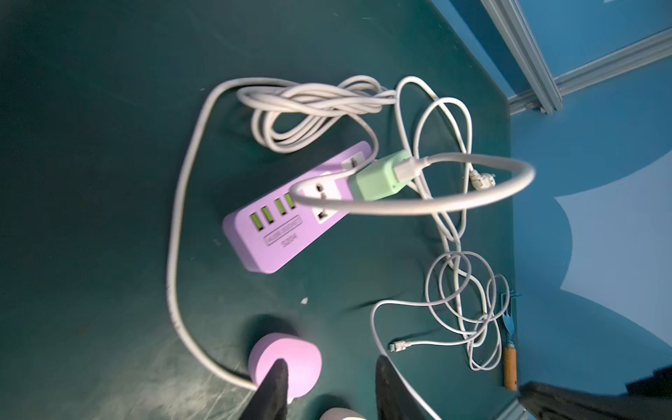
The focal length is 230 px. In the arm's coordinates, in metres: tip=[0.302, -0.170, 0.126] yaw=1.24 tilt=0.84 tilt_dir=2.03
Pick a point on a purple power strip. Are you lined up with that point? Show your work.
Purple power strip: pixel (269, 235)
Going straight down, the gripper lands at: (241, 308)
Offset right in the image ≈ 0.009 m
Offset up in the image ≈ 0.052 m
Image right, in the arm's axes = (cos(yaw), sin(yaw)) = (cos(1.24), sin(1.24)) = (0.325, 0.946)
Image up, in the arm's axes = (-sin(yaw), cos(yaw)) = (-0.946, 0.325)
Move = offset right × image right + offset up × image up = 0.009 × (0.325, 0.946) + 0.052 × (-0.946, 0.325) = (-0.046, 0.025) m
New position = tip + move = (0.302, -0.170) + (-0.046, 0.025) = (0.256, -0.145) m
Distance to move = √((-0.046)² + 0.025²) = 0.052 m
Lined up (within 0.02 m)? 0.052 ≥ 0.02, so no
